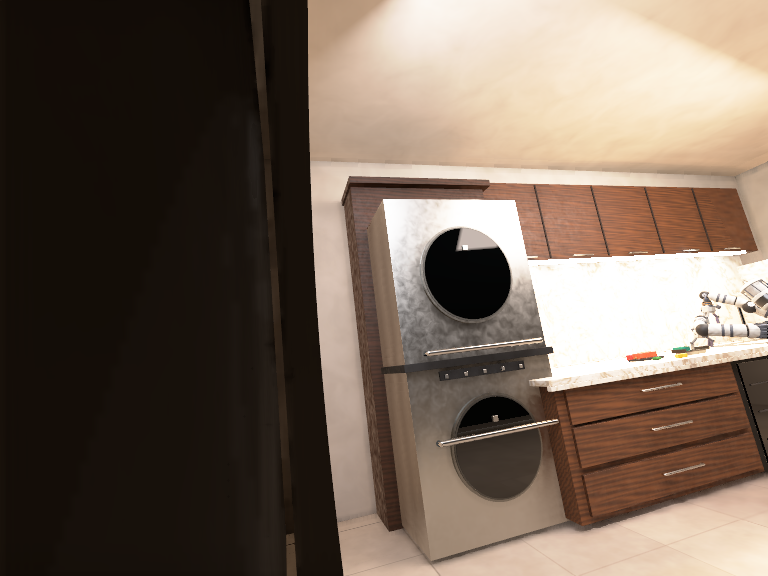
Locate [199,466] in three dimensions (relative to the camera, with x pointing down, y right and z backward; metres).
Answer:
(0.120, -0.124, -0.243)

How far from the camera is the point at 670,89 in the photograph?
10.201 ft

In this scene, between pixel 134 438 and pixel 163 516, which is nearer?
pixel 134 438

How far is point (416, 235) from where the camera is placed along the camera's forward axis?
2.550 meters

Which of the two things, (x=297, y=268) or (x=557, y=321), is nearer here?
(x=297, y=268)

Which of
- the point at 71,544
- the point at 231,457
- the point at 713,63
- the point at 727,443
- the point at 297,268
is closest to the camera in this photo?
the point at 297,268

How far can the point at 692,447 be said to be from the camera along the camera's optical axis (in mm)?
2545

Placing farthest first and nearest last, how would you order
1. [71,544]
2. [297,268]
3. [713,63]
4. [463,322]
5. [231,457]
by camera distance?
[713,63] → [463,322] → [231,457] → [71,544] → [297,268]

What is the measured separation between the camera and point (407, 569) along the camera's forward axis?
6.764 ft

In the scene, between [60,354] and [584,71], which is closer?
[60,354]

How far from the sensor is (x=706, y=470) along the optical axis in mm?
2521

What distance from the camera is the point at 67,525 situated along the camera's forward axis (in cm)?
9.7

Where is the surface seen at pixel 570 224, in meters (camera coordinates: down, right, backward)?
(-0.657, 1.929, -3.751)

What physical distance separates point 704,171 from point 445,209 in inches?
177.97

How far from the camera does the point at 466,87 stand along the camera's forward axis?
2789mm

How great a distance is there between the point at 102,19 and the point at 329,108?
3005 mm

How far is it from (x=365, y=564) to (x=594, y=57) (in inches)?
147.86

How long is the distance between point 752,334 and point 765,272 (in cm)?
283.8

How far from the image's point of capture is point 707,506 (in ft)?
7.710

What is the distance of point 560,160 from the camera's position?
4079 millimetres

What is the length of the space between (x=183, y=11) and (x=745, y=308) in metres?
3.757

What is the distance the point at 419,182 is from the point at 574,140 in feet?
5.926

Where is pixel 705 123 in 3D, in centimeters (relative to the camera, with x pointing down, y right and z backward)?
(-167.8, 328.0, -370.0)
